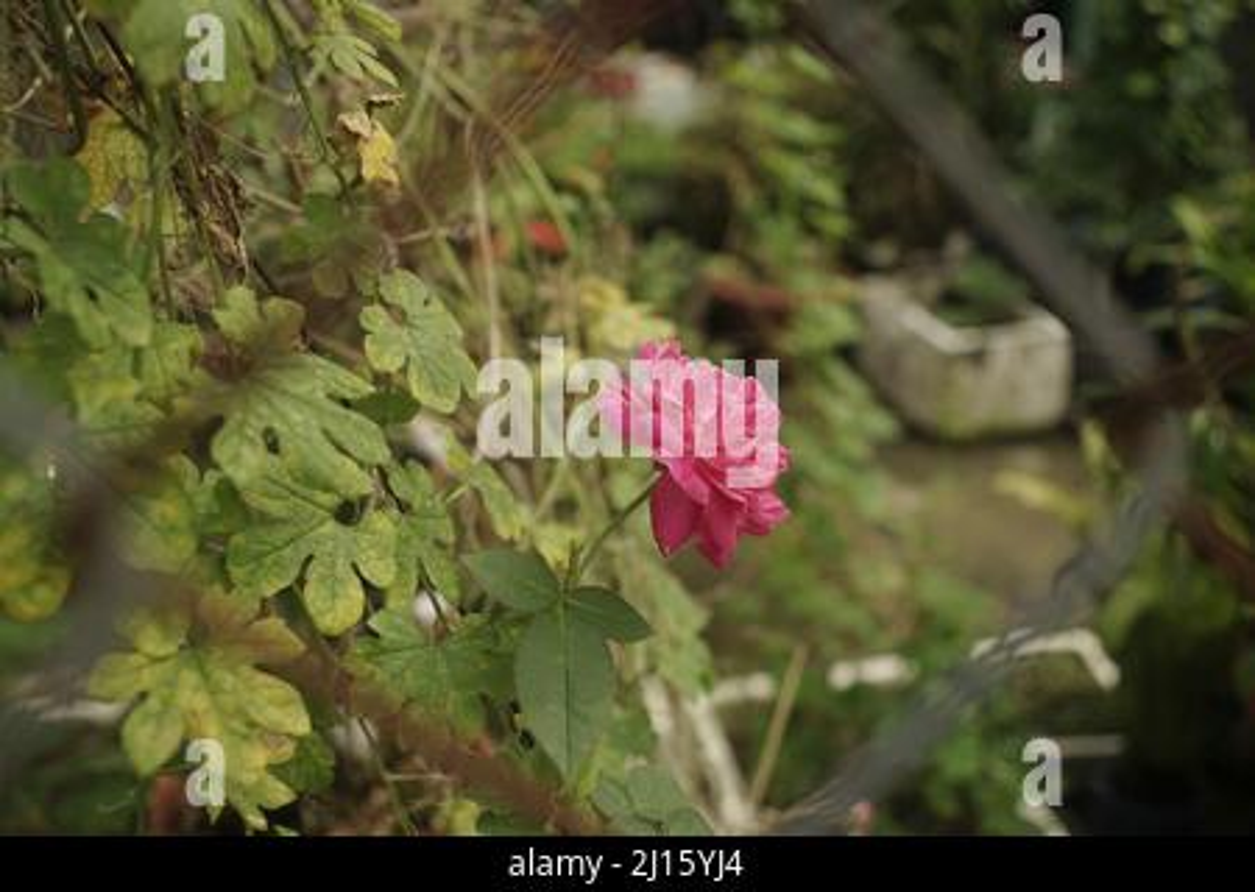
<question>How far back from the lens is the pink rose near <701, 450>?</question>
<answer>76.3 centimeters</answer>
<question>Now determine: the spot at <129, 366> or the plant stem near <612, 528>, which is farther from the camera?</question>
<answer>the plant stem near <612, 528></answer>
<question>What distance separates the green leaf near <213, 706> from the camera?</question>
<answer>74.3 centimeters</answer>
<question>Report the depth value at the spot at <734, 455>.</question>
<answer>76.5 centimeters</answer>
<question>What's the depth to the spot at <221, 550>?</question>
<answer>77.3 centimeters</answer>
